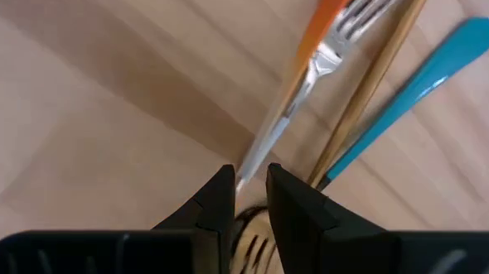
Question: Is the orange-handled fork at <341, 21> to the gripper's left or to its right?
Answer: Relative to the gripper, the orange-handled fork at <341, 21> is on the right.

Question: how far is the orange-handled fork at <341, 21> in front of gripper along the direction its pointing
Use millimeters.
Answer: The along-axis distance from the fingertips to the orange-handled fork at <341, 21> works out to 33mm.

